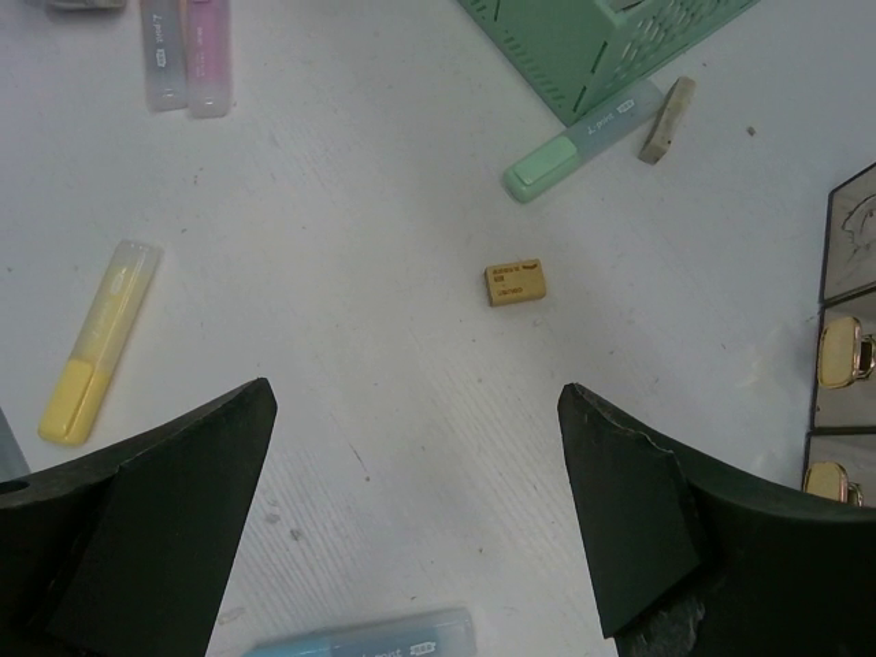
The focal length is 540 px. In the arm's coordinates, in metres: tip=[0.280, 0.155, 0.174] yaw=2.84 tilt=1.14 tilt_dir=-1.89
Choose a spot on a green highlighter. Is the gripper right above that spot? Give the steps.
Green highlighter: pixel (612, 119)
Where the gripper would land: (412, 435)
Gap right in the picture ≈ 0.121 m
Gap up in the picture ≈ 0.194 m
Picture right, in the arm's axes = (cos(yaw), sin(yaw)) = (cos(2.84), sin(2.84)) = (-0.955, 0.297)
Picture up, in the arm's axes = (-sin(yaw), cos(yaw)) = (-0.297, -0.955)
Move = gap right × picture right + gap up × picture up = 0.121 × (-0.955, 0.297) + 0.194 × (-0.297, -0.955) = (-0.173, -0.149) m
Goal = tip + move = (0.280, 0.155) + (-0.173, -0.149) = (0.107, 0.006) m
Distance to move = √((-0.173)² + (-0.149)²) = 0.228 m
Lined up (within 0.02 m)? 0.228 ≥ 0.02, so no
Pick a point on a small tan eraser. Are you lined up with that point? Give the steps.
Small tan eraser: pixel (515, 281)
Where the gripper would land: (412, 435)
Gap right in the picture ≈ 0.058 m
Gap up in the picture ≈ 0.087 m
Picture right, in the arm's axes = (cos(yaw), sin(yaw)) = (cos(2.84), sin(2.84)) = (-0.955, 0.297)
Picture up, in the arm's axes = (-sin(yaw), cos(yaw)) = (-0.297, -0.955)
Move = gap right × picture right + gap up × picture up = 0.058 × (-0.955, 0.297) + 0.087 × (-0.297, -0.955) = (-0.081, -0.066) m
Goal = tip + move = (0.280, 0.155) + (-0.081, -0.066) = (0.199, 0.089) m
Distance to move = √((-0.081)² + (-0.066)²) = 0.104 m
Lined up (within 0.02 m)? 0.104 ≥ 0.02, so no
